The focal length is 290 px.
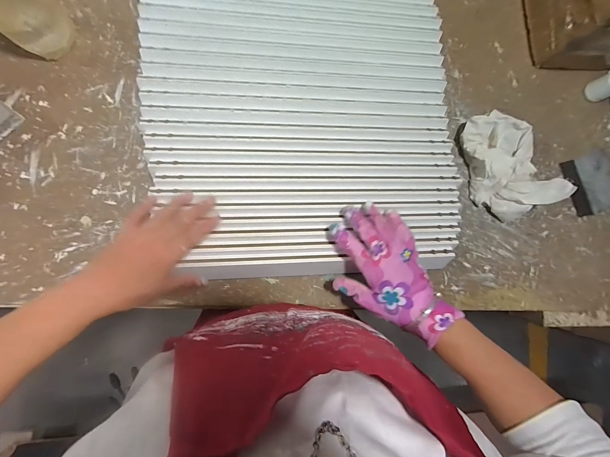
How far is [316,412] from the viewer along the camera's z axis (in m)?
0.191

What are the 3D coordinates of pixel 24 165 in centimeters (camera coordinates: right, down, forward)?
(-37.3, -8.4, 37.9)

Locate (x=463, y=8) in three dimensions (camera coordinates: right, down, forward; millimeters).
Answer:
(275, -383, 497)

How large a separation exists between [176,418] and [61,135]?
1.343 feet

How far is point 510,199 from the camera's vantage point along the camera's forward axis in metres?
0.445

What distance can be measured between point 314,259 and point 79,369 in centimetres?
130.7

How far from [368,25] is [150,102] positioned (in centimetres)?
33.0

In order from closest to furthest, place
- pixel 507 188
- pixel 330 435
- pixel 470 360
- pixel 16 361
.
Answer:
1. pixel 330 435
2. pixel 16 361
3. pixel 470 360
4. pixel 507 188

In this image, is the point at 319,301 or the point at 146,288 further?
the point at 319,301

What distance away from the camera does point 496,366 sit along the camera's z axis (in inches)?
11.69

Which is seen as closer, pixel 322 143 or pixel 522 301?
pixel 322 143

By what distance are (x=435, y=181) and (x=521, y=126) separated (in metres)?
0.189

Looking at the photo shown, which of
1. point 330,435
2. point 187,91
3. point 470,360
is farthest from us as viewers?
point 187,91

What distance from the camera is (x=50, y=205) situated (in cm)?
38.0

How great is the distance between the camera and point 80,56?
0.395 m

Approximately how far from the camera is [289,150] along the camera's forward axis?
41.3 cm

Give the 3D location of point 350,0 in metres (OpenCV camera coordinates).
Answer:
(0.068, -0.343, 0.429)

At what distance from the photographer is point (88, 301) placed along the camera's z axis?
0.939 ft

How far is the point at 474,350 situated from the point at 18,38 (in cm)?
65.9

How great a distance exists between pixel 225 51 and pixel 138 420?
419 millimetres

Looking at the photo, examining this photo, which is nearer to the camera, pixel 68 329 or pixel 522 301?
pixel 68 329

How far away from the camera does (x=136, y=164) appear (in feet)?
1.306

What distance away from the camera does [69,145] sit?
387 millimetres
